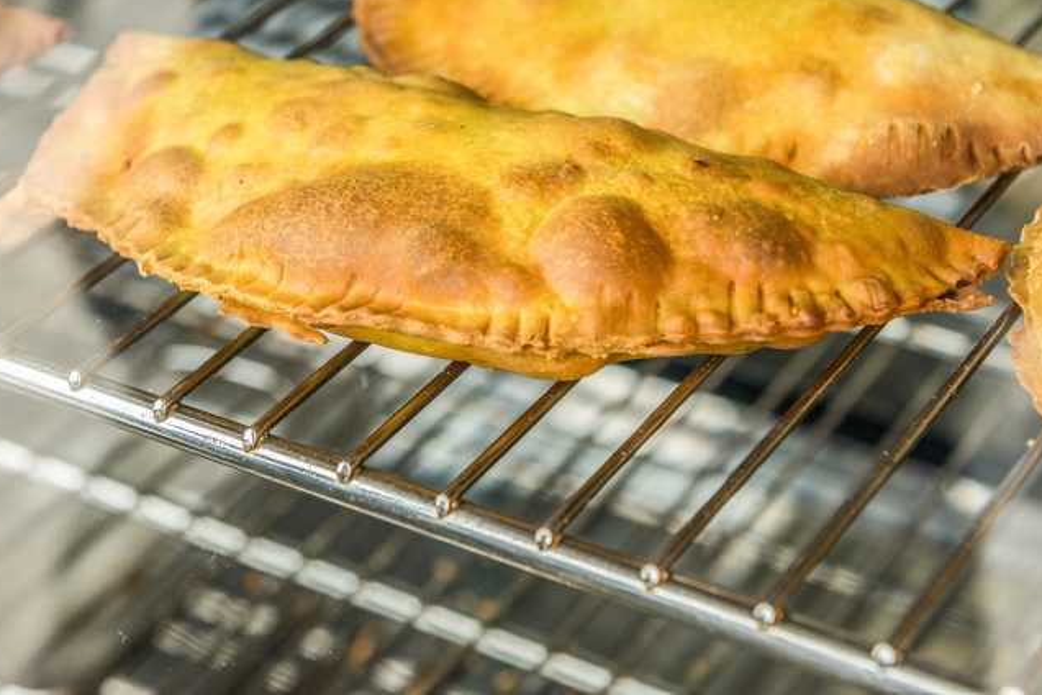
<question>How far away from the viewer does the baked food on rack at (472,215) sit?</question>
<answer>Approx. 529mm</answer>
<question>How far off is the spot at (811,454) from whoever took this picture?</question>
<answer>Approx. 712mm</answer>
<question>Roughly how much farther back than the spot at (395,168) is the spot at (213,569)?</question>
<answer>Approx. 126mm</answer>
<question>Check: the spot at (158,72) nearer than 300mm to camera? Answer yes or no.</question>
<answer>No</answer>
